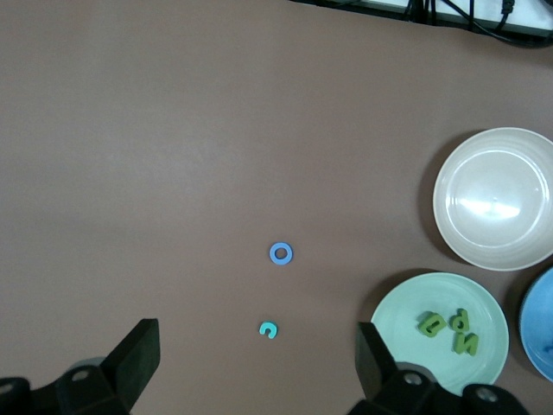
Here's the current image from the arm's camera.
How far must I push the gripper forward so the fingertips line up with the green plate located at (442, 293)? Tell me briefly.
31.2 centimetres from the fingertips.
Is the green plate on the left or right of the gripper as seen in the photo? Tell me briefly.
It's right for the green plate.
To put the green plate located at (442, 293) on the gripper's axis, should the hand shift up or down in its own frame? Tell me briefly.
Move the gripper down.
